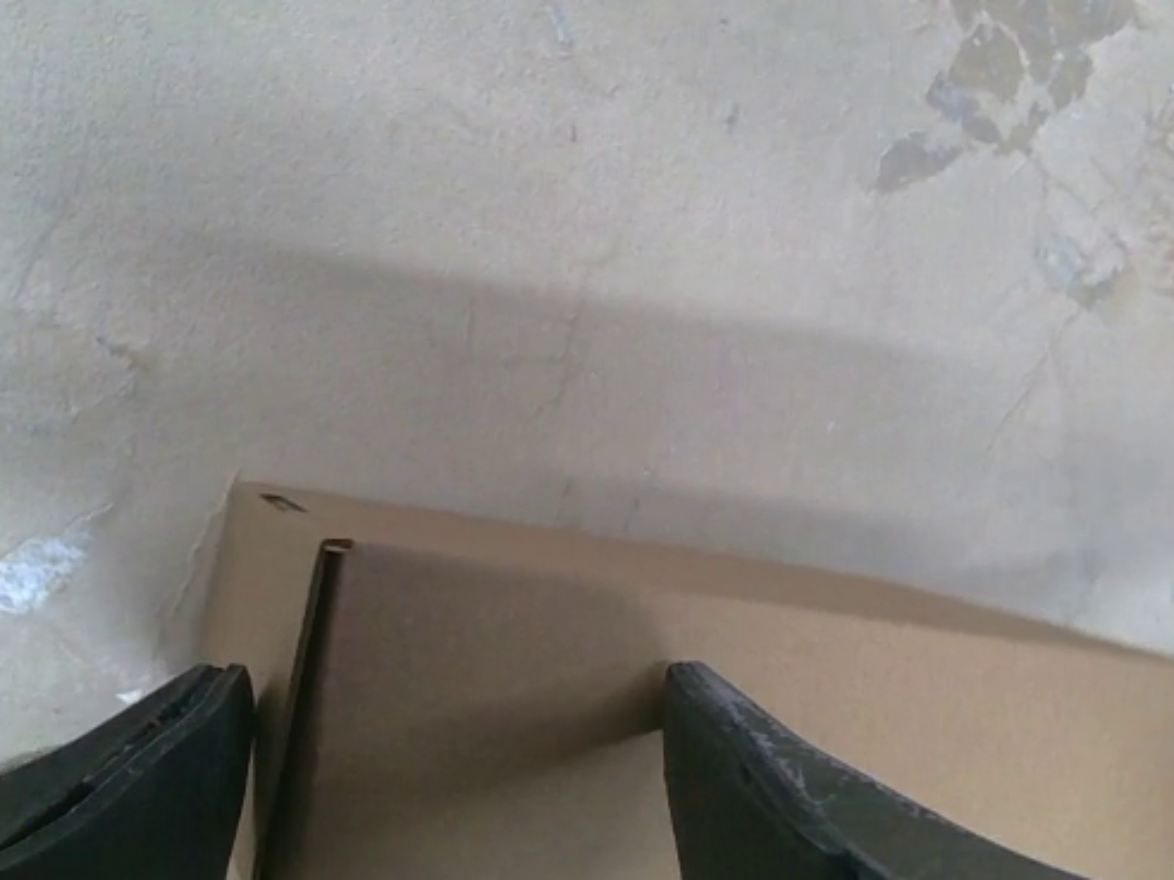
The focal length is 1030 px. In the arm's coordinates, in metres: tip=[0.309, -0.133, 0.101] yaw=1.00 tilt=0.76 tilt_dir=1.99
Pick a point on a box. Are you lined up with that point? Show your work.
Box: at (452, 645)
Going straight down, the gripper lands at: (453, 686)
Gap right in the picture: about -0.003 m
Gap up in the picture: about 0.008 m
Picture right, in the arm's axes = (cos(yaw), sin(yaw)) = (cos(1.00), sin(1.00)) = (0.540, 0.841)
Picture up, in the arm's axes = (-sin(yaw), cos(yaw)) = (-0.841, 0.540)
Move = gap right * picture right + gap up * picture up = -0.003 * (0.540, 0.841) + 0.008 * (-0.841, 0.540) = (-0.008, 0.002) m
Goal = tip + move = (0.309, -0.133) + (-0.008, 0.002) = (0.301, -0.131) m
Distance to move = sqrt((-0.008)^2 + 0.002^2) = 0.008 m
Lined up (within 0.02 m)? 0.008 < 0.02, so yes
